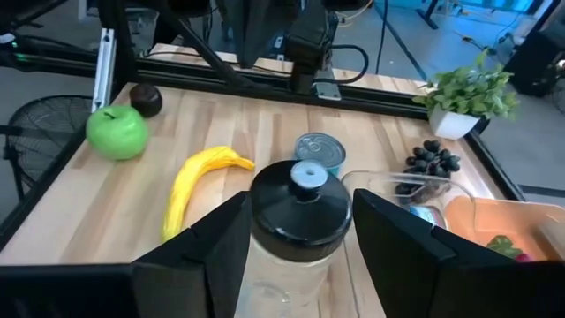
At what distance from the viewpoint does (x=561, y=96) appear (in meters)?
2.792

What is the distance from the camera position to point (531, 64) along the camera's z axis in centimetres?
282.5

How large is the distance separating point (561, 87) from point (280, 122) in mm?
3602

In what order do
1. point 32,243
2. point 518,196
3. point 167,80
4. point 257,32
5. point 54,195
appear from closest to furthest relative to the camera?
point 257,32 → point 32,243 → point 54,195 → point 518,196 → point 167,80

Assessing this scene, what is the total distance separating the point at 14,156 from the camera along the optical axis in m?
1.040

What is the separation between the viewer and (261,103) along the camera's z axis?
599 millimetres

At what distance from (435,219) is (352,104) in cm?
34.6

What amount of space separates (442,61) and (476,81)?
321.6 centimetres

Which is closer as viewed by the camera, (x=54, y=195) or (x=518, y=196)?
(x=54, y=195)

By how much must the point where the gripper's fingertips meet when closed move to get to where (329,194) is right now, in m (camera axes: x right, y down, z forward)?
(0.019, 0.004, 0.064)

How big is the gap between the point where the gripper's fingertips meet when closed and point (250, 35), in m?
0.162

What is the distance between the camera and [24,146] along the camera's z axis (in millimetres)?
1019

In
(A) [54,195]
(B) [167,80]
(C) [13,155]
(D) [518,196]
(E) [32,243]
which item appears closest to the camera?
(E) [32,243]

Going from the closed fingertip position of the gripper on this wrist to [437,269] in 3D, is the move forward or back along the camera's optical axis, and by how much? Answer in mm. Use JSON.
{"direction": "back", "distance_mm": 50}

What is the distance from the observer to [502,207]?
409 millimetres

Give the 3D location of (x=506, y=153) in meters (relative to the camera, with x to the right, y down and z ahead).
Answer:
(1.664, -0.026, 2.100)

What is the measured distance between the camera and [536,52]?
2.791 metres

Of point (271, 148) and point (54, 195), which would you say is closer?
point (54, 195)

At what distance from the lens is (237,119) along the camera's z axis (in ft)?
1.805

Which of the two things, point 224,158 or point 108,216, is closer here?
point 108,216

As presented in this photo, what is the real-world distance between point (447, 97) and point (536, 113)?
2.928 m

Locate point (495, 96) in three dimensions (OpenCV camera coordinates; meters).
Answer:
(0.385, -0.108, 0.510)

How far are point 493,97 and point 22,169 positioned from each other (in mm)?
1478

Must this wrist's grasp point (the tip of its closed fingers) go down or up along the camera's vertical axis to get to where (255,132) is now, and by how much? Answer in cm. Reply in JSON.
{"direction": "up", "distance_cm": 6.4}

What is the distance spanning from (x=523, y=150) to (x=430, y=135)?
2173mm

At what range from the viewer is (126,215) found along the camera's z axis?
37.3cm

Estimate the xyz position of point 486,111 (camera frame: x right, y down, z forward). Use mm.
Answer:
(372, -81, 514)
